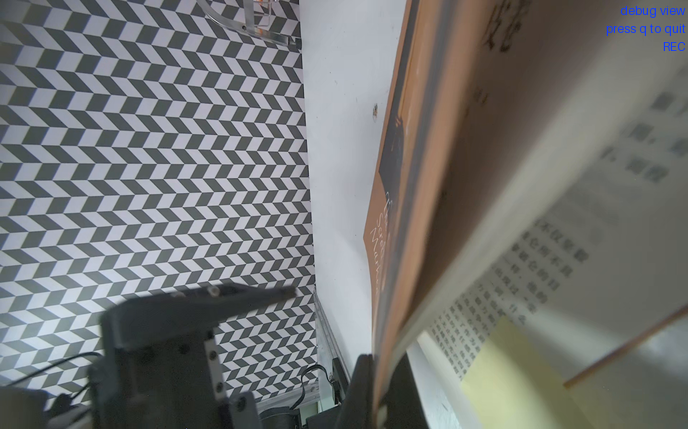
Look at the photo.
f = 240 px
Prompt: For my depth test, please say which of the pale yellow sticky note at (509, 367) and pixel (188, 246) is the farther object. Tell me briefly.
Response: Pixel (188, 246), by depth.

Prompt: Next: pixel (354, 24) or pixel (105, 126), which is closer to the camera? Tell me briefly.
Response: Pixel (354, 24) is closer to the camera.

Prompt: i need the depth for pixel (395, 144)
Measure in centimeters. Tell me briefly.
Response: It's about 16.4 centimeters away.

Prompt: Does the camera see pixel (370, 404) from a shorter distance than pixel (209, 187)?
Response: Yes.

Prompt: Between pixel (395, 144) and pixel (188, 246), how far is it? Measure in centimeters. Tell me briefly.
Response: I get 48.5 centimeters.

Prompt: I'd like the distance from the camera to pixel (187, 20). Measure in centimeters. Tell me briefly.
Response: About 38.8 centimeters.

